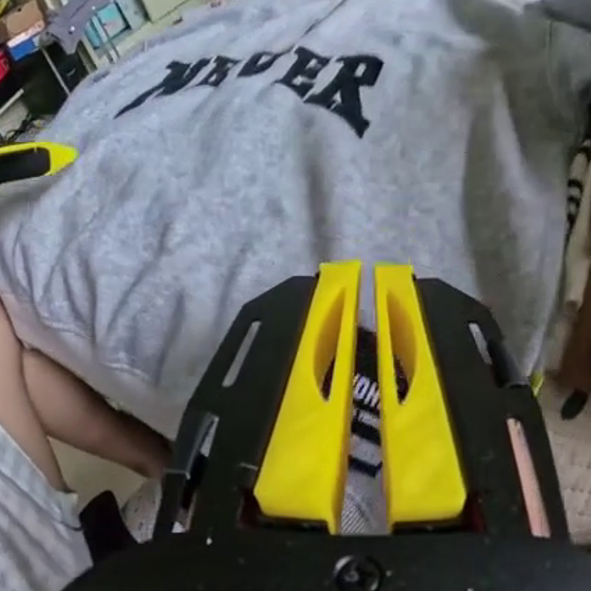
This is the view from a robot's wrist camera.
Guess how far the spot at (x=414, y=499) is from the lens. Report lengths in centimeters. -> Close to 5.9 centimeters.
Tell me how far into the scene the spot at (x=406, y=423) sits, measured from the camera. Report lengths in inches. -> The depth is 2.8 inches.
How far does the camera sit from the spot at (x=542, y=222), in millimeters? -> About 198 millimeters from the camera.
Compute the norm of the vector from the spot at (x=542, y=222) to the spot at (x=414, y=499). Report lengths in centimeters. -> Around 20.4 centimeters, point to point.
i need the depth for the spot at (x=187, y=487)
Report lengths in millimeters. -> The depth is 67 millimeters.
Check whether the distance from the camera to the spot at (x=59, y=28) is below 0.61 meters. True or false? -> false
